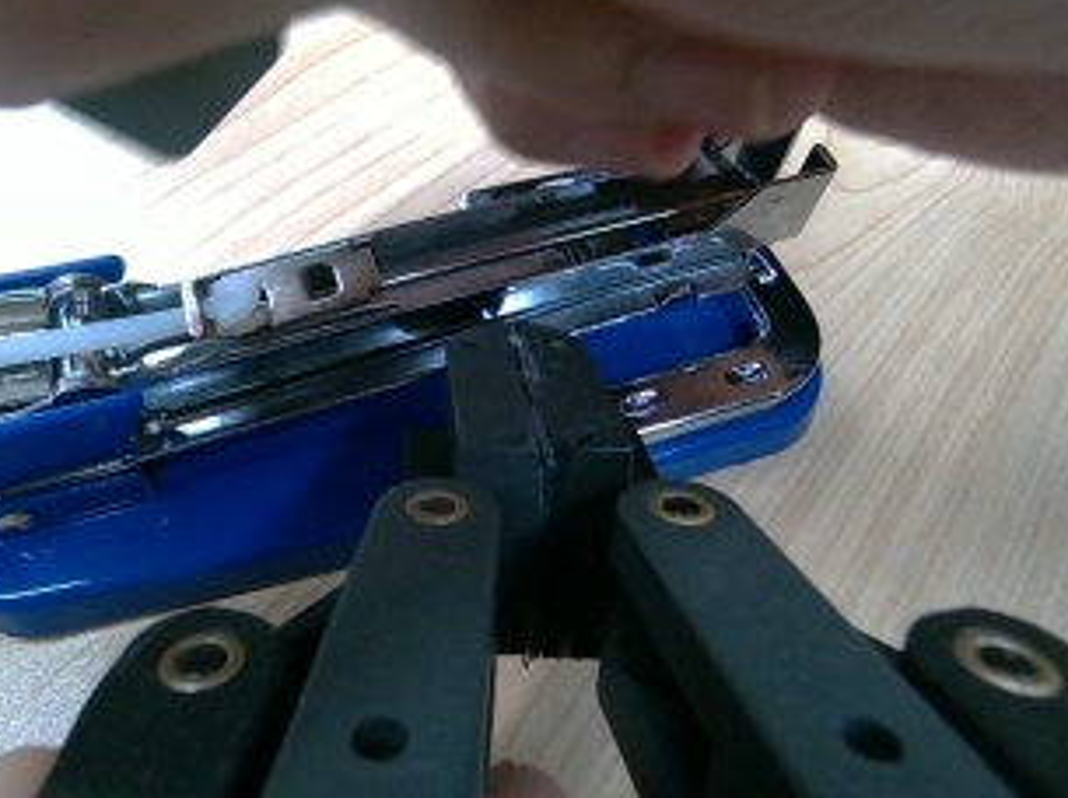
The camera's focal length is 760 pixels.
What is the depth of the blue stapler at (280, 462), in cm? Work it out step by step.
True size ≈ 4.3 cm
Edge pixels: (244, 266), (301, 573)
Size in the image = sqrt((301 - 244)^2 + (573 - 266)^2) = 312 px
Depth = focal length * true size / size in the image = 760 * 4.3 / 312 = 10.5 cm
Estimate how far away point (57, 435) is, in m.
0.09
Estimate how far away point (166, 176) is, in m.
0.16
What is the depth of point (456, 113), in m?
0.17
